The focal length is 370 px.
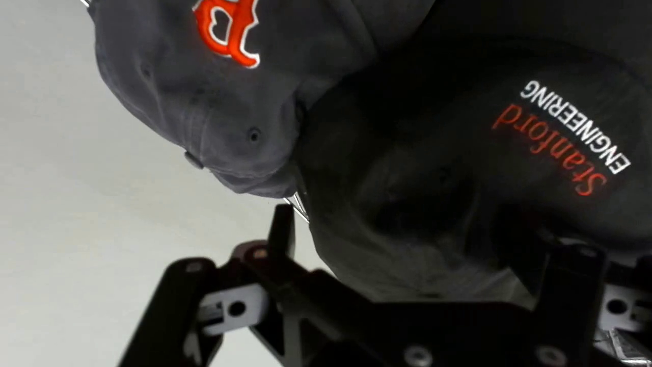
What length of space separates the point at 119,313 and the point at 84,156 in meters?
0.241

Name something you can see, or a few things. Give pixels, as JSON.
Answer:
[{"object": "black cap", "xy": [407, 167]}]

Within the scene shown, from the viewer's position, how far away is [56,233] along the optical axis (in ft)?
1.597

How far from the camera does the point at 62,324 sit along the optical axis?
1.632 feet

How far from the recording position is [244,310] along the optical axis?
0.116 metres

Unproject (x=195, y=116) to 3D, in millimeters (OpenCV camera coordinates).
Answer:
(-69, -35, 195)

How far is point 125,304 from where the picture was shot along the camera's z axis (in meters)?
0.569

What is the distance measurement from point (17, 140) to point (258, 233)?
1.311ft

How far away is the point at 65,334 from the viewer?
1.644 feet

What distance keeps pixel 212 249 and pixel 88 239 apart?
0.197 meters

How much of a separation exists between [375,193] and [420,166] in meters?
0.025

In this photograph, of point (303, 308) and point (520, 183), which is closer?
point (303, 308)

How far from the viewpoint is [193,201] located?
647 millimetres

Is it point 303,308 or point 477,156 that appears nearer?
point 303,308

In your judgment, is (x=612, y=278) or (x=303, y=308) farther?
(x=612, y=278)

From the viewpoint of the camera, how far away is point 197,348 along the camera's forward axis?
0.281ft

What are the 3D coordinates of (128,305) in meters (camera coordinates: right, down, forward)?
(-0.306, 0.185, 0.571)

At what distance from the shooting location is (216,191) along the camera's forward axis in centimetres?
68.5
